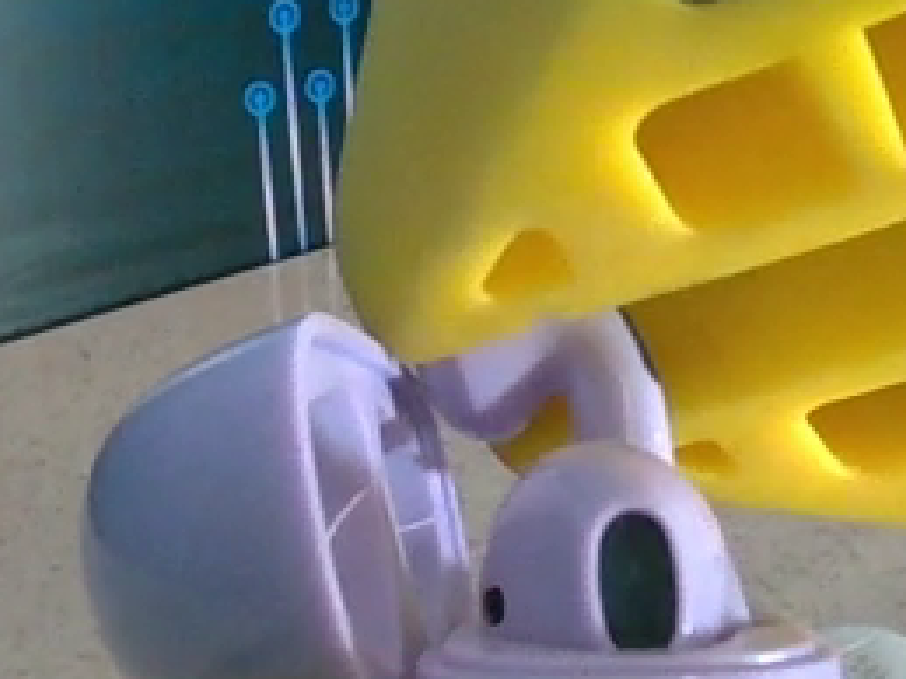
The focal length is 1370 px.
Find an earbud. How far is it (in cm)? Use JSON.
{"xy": [603, 558], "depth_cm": 6.2}
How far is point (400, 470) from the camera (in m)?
0.070
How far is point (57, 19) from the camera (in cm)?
59.5
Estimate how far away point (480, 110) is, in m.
0.074
